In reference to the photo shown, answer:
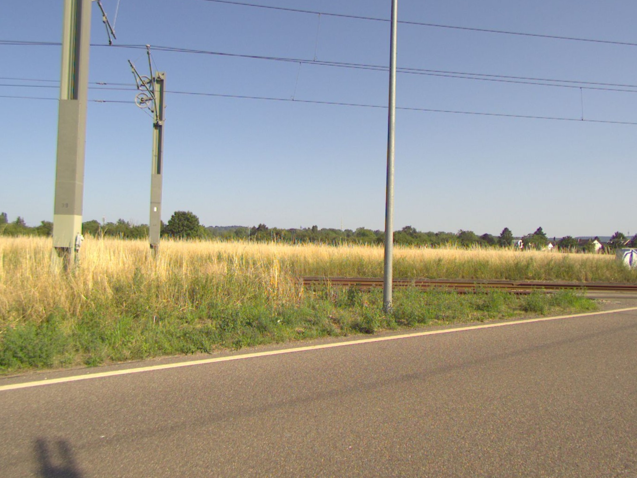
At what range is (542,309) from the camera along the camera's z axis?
9271 mm

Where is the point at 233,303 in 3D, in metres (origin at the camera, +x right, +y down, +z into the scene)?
(-1.34, 0.96, 7.14)

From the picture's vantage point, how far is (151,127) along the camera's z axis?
54.6 feet

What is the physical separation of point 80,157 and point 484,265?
49.7 ft

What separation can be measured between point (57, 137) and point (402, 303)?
648 centimetres

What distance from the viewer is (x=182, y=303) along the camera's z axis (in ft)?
23.4

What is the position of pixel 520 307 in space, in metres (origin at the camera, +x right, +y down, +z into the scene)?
(3.85, 1.25, 9.27)

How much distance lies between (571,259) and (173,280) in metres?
17.2

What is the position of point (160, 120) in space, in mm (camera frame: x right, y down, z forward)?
(-5956, -4270, 16725)

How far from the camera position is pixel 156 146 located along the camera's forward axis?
16.7 m

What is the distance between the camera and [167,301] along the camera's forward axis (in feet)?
23.0

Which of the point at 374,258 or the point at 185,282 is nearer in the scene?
the point at 185,282

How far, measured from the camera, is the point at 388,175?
8.18 metres

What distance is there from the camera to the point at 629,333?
754cm

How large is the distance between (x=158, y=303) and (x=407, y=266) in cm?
1225

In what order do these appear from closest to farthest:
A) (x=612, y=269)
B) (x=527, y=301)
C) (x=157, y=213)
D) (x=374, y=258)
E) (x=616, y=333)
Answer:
(x=616, y=333) < (x=527, y=301) < (x=157, y=213) < (x=374, y=258) < (x=612, y=269)

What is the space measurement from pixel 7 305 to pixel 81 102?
3.83m

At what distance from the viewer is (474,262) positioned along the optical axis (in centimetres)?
1834

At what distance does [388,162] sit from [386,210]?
82 centimetres

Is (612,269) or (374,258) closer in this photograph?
(374,258)

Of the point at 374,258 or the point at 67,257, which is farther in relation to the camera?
the point at 374,258

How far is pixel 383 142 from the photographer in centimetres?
811

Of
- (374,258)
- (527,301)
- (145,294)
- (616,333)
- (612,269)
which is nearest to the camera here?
(145,294)
